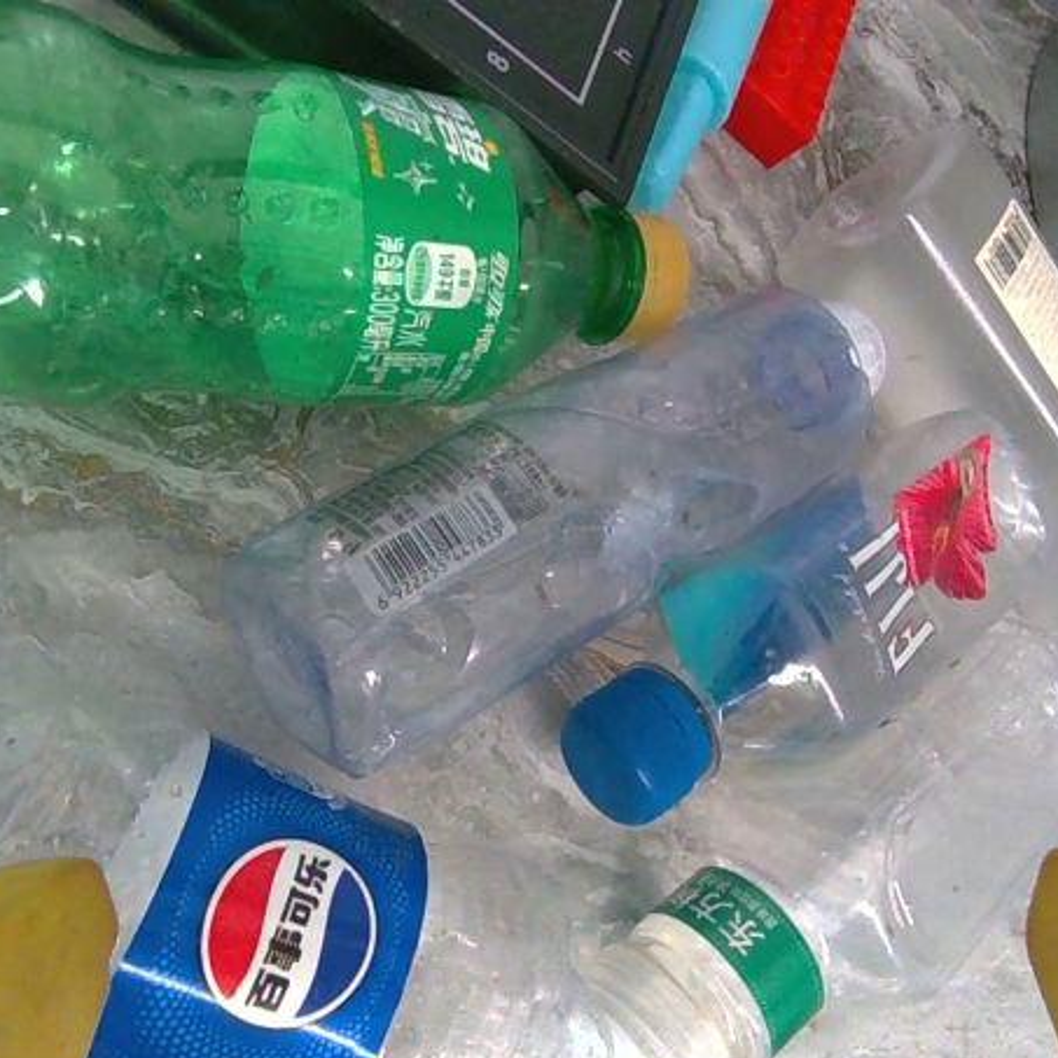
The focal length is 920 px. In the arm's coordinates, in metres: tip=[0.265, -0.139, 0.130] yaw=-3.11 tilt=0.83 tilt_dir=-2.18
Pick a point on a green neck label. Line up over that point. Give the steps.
Green neck label: at (715, 905)
Going straight down, the gripper lands at: (345, 846)
Error right in the image ≈ 0.090 m
Error up in the image ≈ -0.020 m
Image right, in the arm's axes = (cos(yaw), sin(yaw)) = (cos(-3.11), sin(-3.11)) = (-1.000, -0.032)
Image up, in the arm's axes = (-sin(yaw), cos(yaw)) = (0.032, -1.000)
Move = error right · image right + error up · image up = 0.090 · (-1.000, -0.032) + (-0.020) · (0.032, -1.000) = (-0.091, 0.017) m
Target = tip + move = (0.265, -0.139) + (-0.091, 0.017) = (0.174, -0.122) m
Distance to move = √((-0.091)² + 0.017²) = 0.093 m
Lined up already (within 0.02 m)? 0.093 ≥ 0.02, so no
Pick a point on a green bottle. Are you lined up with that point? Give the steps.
Green bottle: at (117, 220)
Going straight down, the gripper lands at: (345, 846)
Error right in the image ≈ -0.042 m
Error up in the image ≈ 0.091 m
Image right, in the arm's axes = (cos(yaw), sin(yaw)) = (cos(-3.11), sin(-3.11)) = (-1.000, -0.032)
Image up, in the arm's axes = (-sin(yaw), cos(yaw)) = (0.032, -1.000)
Move = error right · image right + error up · image up = -0.042 · (-1.000, -0.032) + 0.091 · (0.032, -1.000) = (0.045, -0.090) m
Target = tip + move = (0.265, -0.139) + (0.045, -0.090) = (0.310, -0.229) m
Distance to move = √(0.045² + (-0.090)²) = 0.101 m
Lined up (within 0.02 m)? 0.101 ≥ 0.02, so no
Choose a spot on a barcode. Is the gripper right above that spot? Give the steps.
Barcode: at (1012, 239)
Going straight down, the gripper lands at: (345, 846)
Error right in the image ≈ 0.187 m
Error up in the image ≈ 0.157 m
Image right, in the arm's axes = (cos(yaw), sin(yaw)) = (cos(-3.11), sin(-3.11)) = (-1.000, -0.032)
Image up, in the arm's axes = (-sin(yaw), cos(yaw)) = (0.032, -1.000)
Move = error right · image right + error up · image up = 0.187 · (-1.000, -0.032) + 0.157 · (0.032, -1.000) = (-0.182, -0.163) m
Target = tip + move = (0.265, -0.139) + (-0.182, -0.163) = (0.083, -0.302) m
Distance to move = √((-0.182)² + (-0.163)²) = 0.244 m
Lined up (within 0.02 m)? 0.244 ≥ 0.02, so no
